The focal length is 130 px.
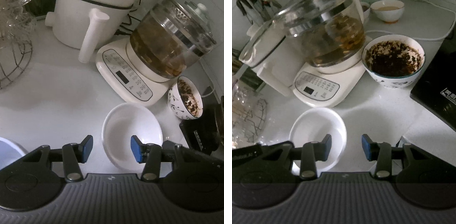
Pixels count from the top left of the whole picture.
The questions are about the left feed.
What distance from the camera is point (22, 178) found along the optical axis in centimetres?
5.0

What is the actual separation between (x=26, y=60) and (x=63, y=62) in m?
0.08

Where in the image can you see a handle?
(91, 26)

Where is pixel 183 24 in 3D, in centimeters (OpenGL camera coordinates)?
(11.9, 14.4, -15.4)

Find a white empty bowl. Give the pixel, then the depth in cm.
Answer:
(129,125), 25.3 cm

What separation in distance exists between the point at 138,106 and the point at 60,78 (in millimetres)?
159

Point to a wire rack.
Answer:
[3,57]

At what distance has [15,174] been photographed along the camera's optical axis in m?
0.05

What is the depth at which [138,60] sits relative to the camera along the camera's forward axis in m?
0.26

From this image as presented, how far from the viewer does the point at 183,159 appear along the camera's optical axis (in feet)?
0.24

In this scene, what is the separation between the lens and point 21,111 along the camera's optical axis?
7.31 inches

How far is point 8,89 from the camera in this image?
0.18 m

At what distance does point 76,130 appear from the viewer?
0.22m

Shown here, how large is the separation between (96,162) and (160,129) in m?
0.13

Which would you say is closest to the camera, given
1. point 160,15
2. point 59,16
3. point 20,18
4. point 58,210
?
point 58,210

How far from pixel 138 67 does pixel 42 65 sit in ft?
0.68

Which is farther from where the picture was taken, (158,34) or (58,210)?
(158,34)

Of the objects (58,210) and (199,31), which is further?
(199,31)

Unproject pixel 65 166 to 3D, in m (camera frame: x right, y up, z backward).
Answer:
(-0.028, -0.034, -0.071)

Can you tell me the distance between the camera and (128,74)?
26.1cm
